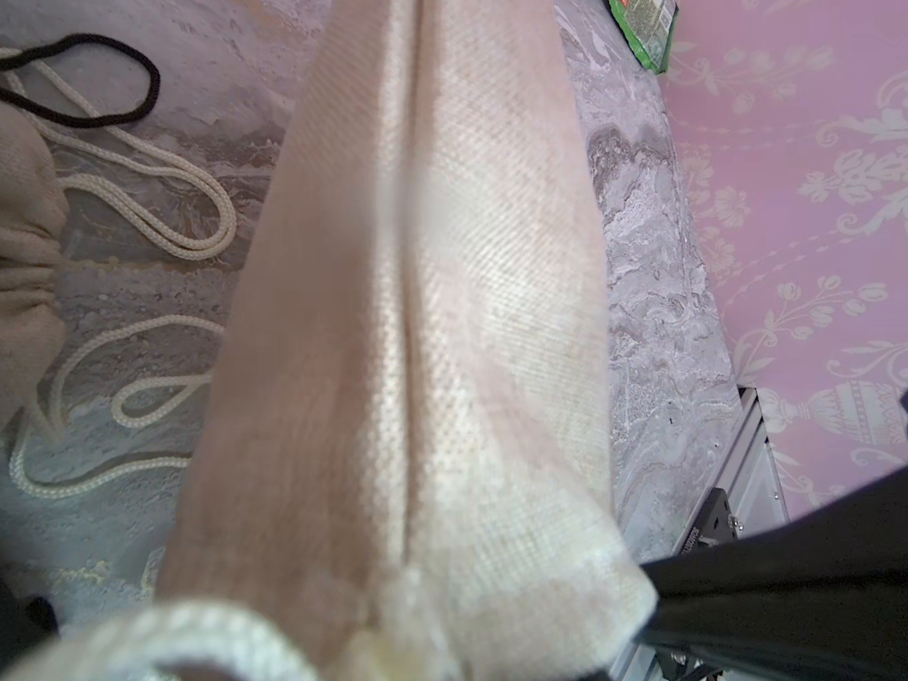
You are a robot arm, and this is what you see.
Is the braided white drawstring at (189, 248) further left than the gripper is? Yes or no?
Yes
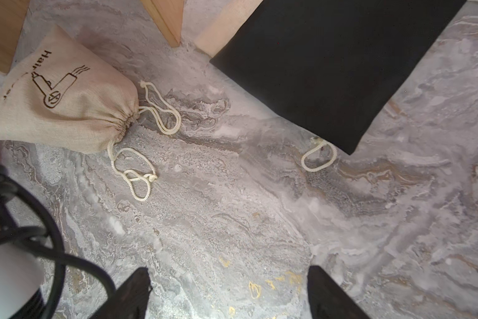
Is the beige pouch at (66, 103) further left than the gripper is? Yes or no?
Yes
